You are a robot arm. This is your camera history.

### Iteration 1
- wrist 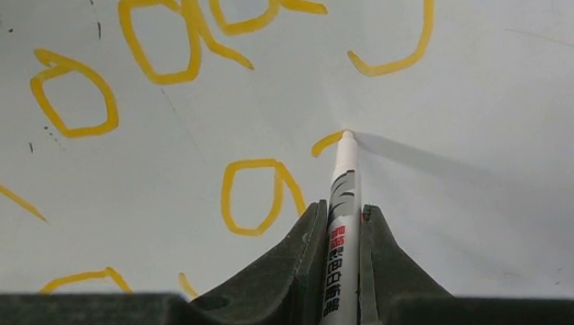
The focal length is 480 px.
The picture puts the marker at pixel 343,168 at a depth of sixteen centimetres.
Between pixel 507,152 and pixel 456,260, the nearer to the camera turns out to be pixel 507,152.

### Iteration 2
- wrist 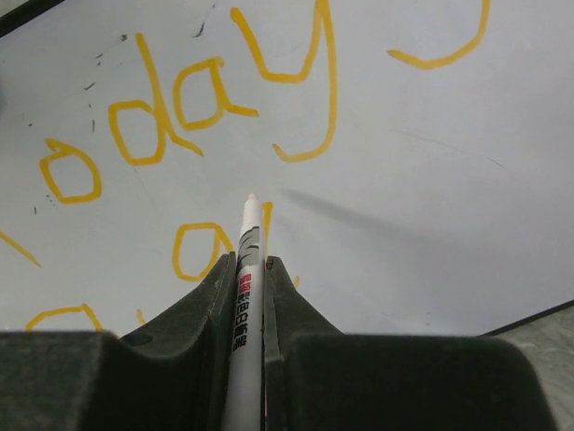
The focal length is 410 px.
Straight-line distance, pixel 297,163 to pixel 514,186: twelve centimetres.
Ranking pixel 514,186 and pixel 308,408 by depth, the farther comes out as pixel 514,186.
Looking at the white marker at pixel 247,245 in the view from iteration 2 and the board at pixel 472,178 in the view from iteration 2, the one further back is the board.
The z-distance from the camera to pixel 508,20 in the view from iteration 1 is sixteen centimetres.
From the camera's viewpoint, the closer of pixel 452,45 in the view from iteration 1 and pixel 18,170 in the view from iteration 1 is pixel 452,45 in the view from iteration 1.
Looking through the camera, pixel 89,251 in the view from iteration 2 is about twenty-one centimetres away.
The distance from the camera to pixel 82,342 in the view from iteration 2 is three centimetres.
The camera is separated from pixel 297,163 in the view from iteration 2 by twenty centimetres.
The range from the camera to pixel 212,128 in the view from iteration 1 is nineteen centimetres.
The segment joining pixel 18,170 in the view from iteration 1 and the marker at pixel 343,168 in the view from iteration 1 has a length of thirteen centimetres.
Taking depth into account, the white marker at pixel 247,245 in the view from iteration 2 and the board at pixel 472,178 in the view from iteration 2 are fourteen centimetres apart.
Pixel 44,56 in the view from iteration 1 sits seventeen centimetres from the camera.
